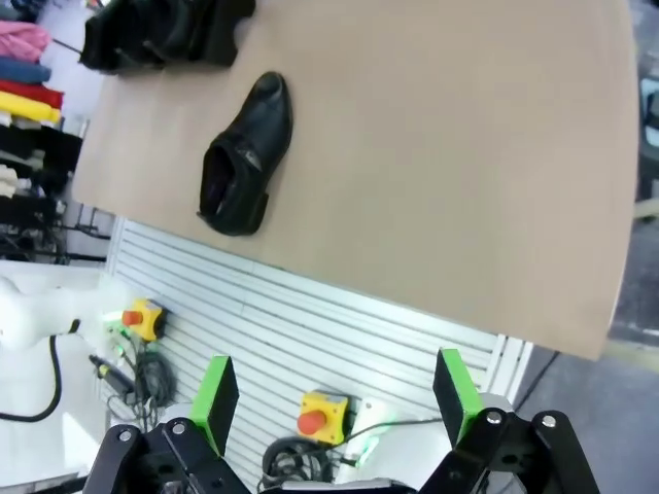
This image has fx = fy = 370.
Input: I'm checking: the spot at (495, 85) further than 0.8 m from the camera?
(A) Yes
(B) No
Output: (B) No
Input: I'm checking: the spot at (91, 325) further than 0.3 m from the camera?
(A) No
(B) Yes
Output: (B) Yes
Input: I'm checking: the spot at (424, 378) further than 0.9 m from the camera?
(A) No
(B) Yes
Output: (A) No
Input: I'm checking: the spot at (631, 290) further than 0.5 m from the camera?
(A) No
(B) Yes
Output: (B) Yes
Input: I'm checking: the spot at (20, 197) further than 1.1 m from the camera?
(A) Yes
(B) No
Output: (A) Yes
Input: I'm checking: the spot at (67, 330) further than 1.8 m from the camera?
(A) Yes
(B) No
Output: (B) No
